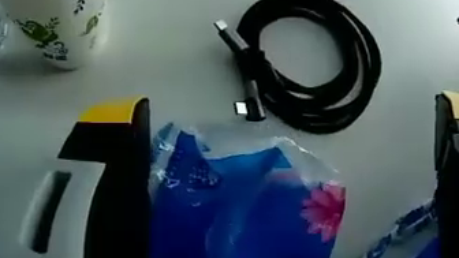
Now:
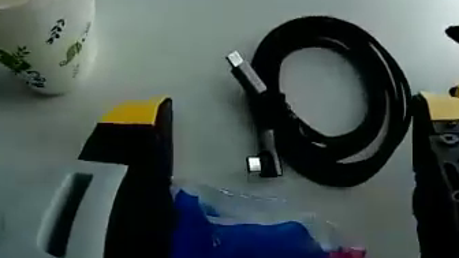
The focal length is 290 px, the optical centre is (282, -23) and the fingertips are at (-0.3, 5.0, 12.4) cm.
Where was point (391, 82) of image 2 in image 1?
[363, 44]
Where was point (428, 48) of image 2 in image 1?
[412, 20]
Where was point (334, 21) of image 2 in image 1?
out of view
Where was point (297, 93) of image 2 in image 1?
[276, 52]
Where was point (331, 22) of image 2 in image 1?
out of view
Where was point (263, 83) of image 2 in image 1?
[246, 42]
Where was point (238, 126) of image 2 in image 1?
[226, 79]
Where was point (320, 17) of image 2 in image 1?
out of view
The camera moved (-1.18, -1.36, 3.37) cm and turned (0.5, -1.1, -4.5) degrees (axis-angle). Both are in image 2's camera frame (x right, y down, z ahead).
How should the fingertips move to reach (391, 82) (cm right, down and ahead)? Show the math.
Same point in image 1: (363, 44)
Lens distortion: too large to triangulate
Depth ≈ 17.8 cm
Right of the camera ≈ 7.4 cm
Down from the camera ≈ 7.1 cm
Offset = (right, down, depth) - fingertips = (7.4, 7.1, 17.8) - (-0.3, 5.0, 12.4) = (7.7, 2.1, 5.4) cm
If I closed now, would that point be between the fingertips? no
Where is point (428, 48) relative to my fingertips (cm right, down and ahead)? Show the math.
Same point in image 1: (412, 20)
Lens distortion: too large to triangulate
Depth ≈ 23.0 cm
Right of the camera ≈ 13.0 cm
Down from the camera ≈ 6.3 cm
Offset = (right, down, depth) - fingertips = (13.0, 6.3, 23.0) - (-0.3, 5.0, 12.4) = (13.3, 1.3, 10.6) cm
If I closed now, would that point be between the fingertips? no
